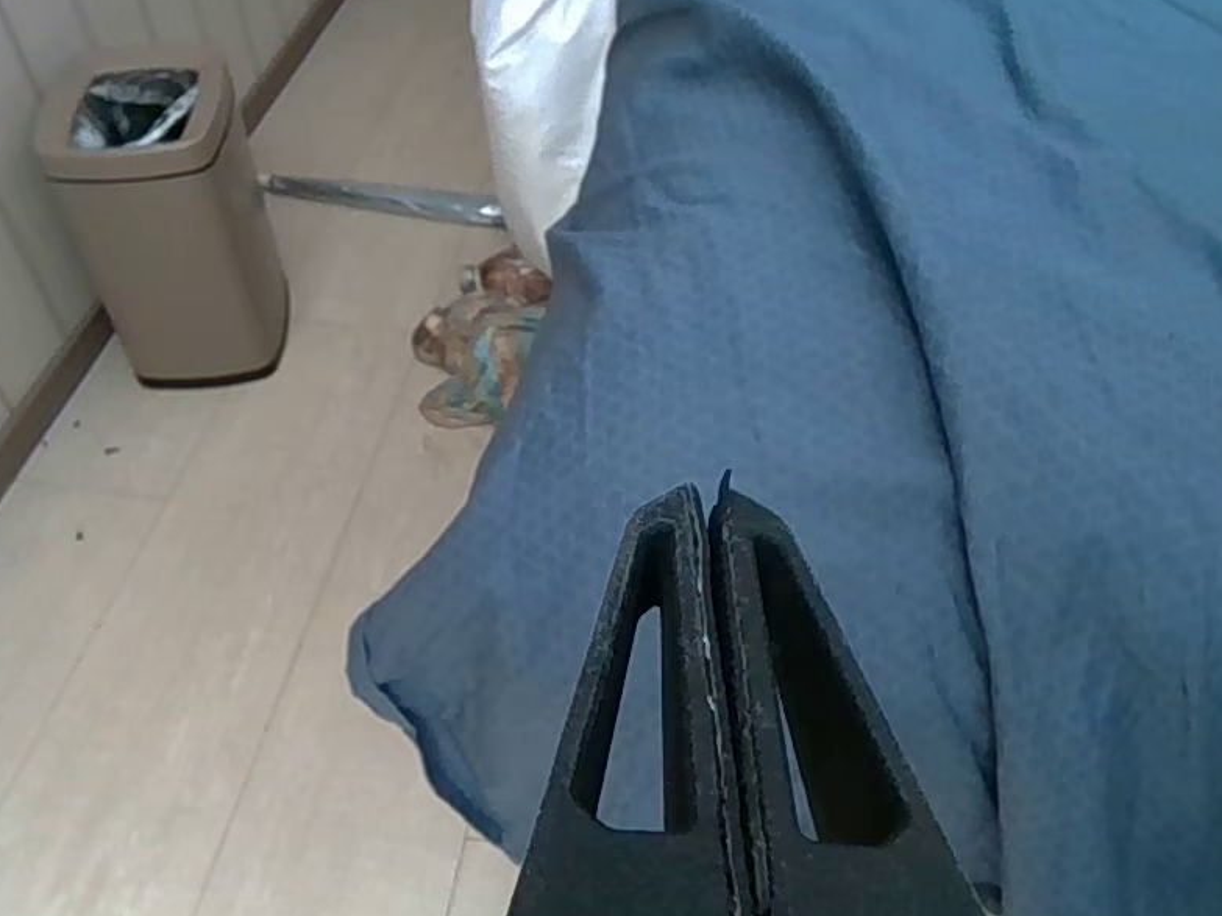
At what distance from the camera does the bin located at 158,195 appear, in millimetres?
1035 millimetres.
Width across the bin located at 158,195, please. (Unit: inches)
8.0 inches.
